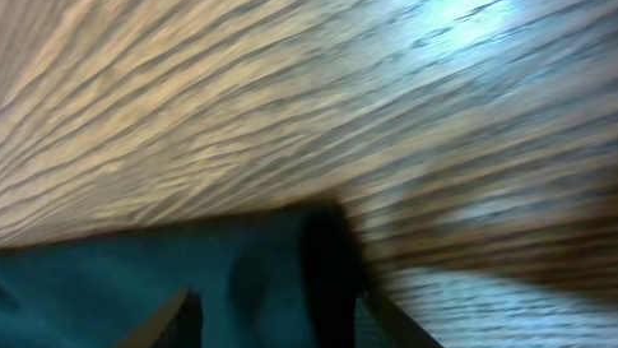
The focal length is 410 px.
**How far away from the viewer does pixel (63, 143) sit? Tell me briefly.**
Roughly 0.169 m from the viewpoint.

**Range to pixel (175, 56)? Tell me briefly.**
0.117 m from the camera.

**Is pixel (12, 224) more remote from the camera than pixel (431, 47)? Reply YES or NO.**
YES

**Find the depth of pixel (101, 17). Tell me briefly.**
Estimated at 0.126 m.

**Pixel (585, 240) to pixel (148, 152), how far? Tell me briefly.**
Just about 0.125 m.

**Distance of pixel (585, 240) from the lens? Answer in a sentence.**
That's 0.083 m.

